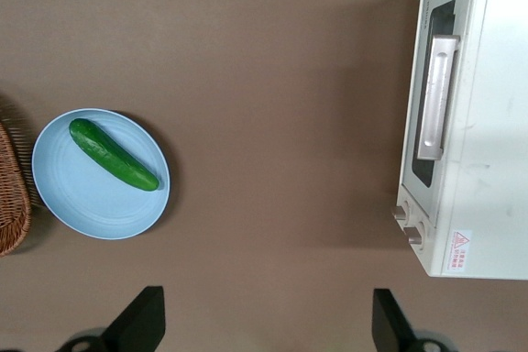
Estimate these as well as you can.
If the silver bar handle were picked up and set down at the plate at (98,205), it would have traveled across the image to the left.
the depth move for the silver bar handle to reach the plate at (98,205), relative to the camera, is farther
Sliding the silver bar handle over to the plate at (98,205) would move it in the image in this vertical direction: down.
